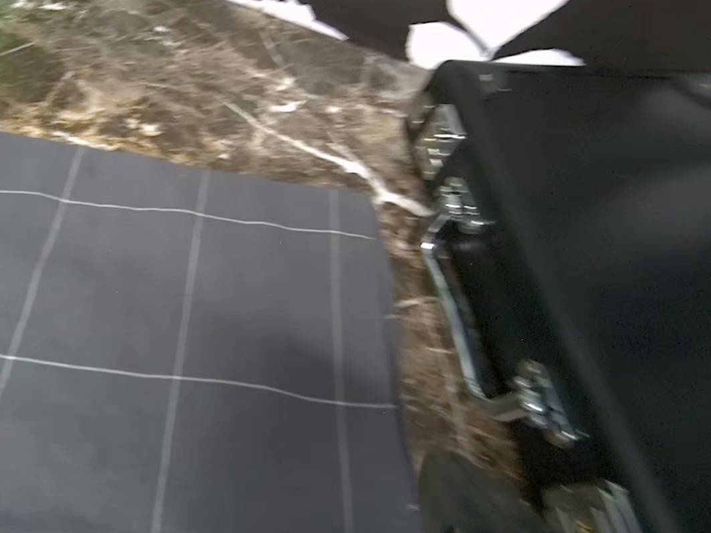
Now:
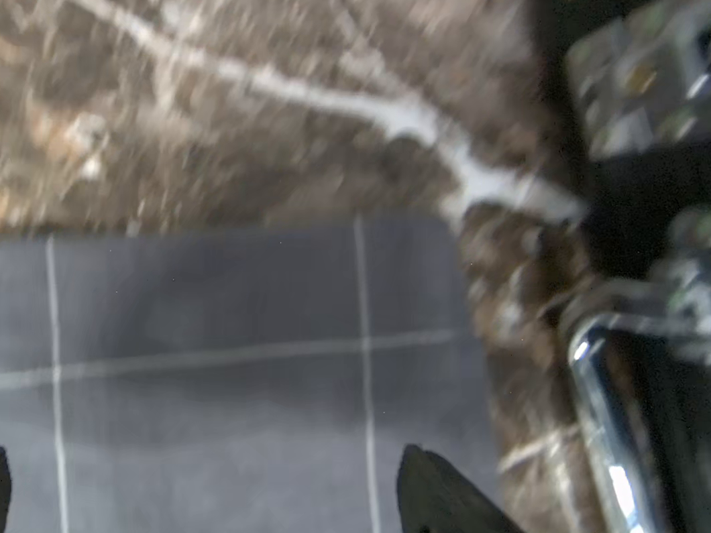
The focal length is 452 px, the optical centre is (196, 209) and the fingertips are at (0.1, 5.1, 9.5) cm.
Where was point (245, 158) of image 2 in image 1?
[288, 166]
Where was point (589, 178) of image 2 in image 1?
[434, 203]
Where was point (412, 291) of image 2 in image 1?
[355, 219]
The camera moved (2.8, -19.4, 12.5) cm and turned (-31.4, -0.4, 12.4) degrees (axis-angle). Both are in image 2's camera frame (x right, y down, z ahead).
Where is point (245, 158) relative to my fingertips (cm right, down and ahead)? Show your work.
In image 1: (288, 166)
Lens distortion: small
Without the rotation = (288, 166) rotated by (31.4, 0.4, -12.4) degrees = (269, -155)
Shift in y = -155 - 158 = -313 px
Pixels from centre = -155 - 209 = -364 px
Depth = (focal length · move down - pixels from centre · move ahead) / shift = (452 · (-19.4) - (-364) · 12.5) / (-313) = (-8768.8 - (-4550)) / (-313) = -4218.8 / (-313) = 13.5 cm
Right of the camera = (x - centre x) · depth / focal length = (245 - 196) · 13.5 / 452 = 1.5 cm
Down from the camera = (y - centre y) · depth / focal length = (158 - 209) · 13.5 / 452 = -1.5 cm
From the fingertips = (right, down, depth) - fingertips = (1.5, -1.5, 13.5) - (0.1, 5.1, 9.5) = (1.4, -6.6, 4.0) cm
Would the fingertips close on that exact spot? no
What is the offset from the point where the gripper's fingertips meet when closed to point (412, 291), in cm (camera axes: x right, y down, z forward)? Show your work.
In image 1: (355, 219)
Lens distortion: small
Without the rotation = (355, 219) rotated by (31.4, 0.4, -12.4) degrees = (355, -97)
Shift in y = -97 - 291 = -388 px
Pixels from centre = -97 - 209 = -306 px
Depth = (focal length · move down - pixels from centre · move ahead) / shift = (452 · (-19.4) - (-306) · 12.5) / (-388) = (-8768.8 - (-3825)) / (-388) = -4943.8 / (-388) = 12.7 cm
Right of the camera = (x - centre x) · depth / focal length = (412 - 196) · 12.7 / 452 = 6.1 cm
Down from the camera = (y - centre y) · depth / focal length = (291 - 209) · 12.7 / 452 = 2.3 cm
From the fingertips = (right, down, depth) - fingertips = (6.1, 2.3, 12.7) - (0.1, 5.1, 9.5) = (6.0, -2.8, 3.2) cm
Would the fingertips close on that exact spot? no
